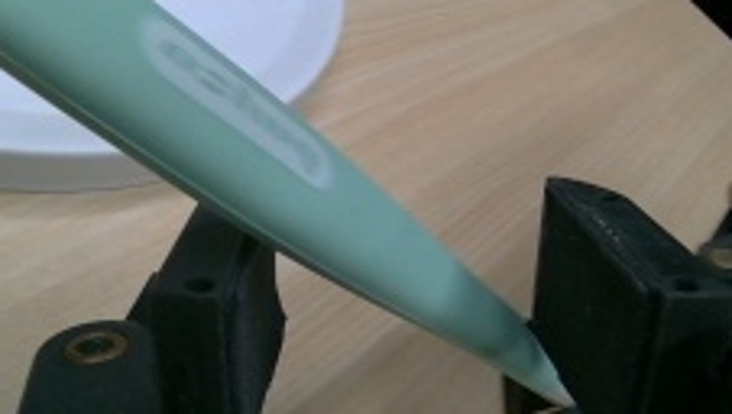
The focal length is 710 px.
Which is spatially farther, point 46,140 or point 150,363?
point 46,140

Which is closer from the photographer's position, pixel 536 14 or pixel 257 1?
pixel 257 1

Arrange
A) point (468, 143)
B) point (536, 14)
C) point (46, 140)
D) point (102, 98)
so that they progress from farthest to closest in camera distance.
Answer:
point (536, 14), point (468, 143), point (46, 140), point (102, 98)

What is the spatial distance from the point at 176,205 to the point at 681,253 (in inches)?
4.56

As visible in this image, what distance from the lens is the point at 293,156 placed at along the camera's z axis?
3.00 inches

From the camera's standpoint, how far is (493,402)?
0.18 metres

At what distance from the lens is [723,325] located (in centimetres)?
7.7

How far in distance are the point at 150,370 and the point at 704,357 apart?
0.06 m

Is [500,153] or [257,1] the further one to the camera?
[500,153]

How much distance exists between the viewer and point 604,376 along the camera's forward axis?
87mm

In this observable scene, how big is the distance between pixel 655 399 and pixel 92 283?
11.1 cm

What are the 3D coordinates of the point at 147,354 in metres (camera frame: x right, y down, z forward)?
(-0.023, 0.015, 0.072)

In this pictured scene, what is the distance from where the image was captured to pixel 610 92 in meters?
0.32

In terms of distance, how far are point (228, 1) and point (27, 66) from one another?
152mm

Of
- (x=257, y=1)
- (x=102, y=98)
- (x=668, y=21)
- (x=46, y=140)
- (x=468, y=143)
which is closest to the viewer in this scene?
(x=102, y=98)

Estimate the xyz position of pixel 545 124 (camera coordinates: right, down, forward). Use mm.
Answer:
(70, -32, 276)

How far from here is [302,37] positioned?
0.21 m

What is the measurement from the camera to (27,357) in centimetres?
12.9

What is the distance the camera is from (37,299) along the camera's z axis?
137 millimetres

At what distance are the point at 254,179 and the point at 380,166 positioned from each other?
140 millimetres

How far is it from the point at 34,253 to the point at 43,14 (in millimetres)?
94

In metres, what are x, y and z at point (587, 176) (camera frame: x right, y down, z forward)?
(0.084, -0.011, 0.268)

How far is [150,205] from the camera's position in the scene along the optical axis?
163 mm
